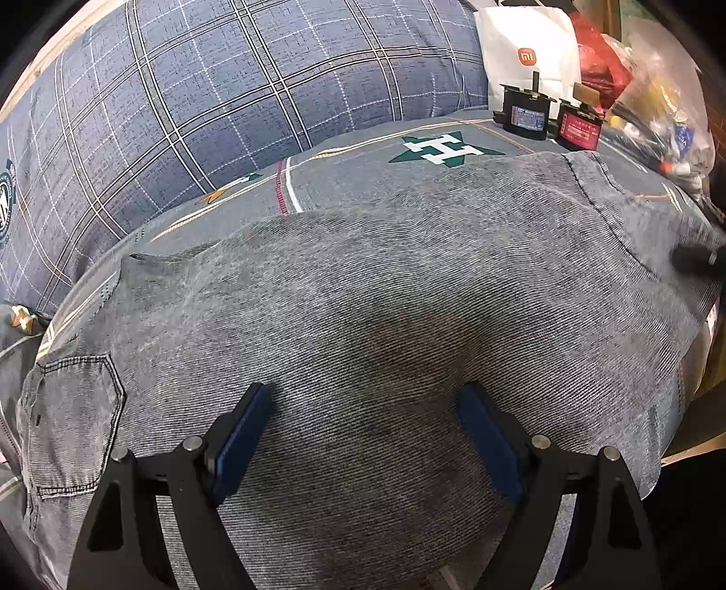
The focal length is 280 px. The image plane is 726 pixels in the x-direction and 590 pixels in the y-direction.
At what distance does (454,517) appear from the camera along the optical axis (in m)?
0.078

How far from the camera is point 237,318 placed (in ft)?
0.463

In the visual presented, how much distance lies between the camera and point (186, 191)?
34.0cm

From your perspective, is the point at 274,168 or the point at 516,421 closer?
the point at 516,421

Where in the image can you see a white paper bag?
[527, 55]

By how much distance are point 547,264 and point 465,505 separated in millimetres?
128

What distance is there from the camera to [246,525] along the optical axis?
0.265 ft

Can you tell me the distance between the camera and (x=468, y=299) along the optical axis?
125 millimetres

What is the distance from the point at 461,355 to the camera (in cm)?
11.2

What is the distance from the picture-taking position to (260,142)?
0.344 metres

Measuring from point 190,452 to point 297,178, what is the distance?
0.271 m

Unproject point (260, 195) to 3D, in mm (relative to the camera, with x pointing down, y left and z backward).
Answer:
(-118, 105, -260)

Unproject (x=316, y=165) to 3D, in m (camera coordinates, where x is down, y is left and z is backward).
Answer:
(-0.159, 0.049, -0.278)

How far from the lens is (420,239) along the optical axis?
154mm

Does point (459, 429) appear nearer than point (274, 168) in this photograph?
Yes

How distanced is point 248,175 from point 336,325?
1.046 ft

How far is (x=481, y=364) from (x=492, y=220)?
0.095m

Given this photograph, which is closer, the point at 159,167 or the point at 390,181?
the point at 390,181

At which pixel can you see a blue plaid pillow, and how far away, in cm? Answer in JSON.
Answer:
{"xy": [227, 100], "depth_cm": 27.9}
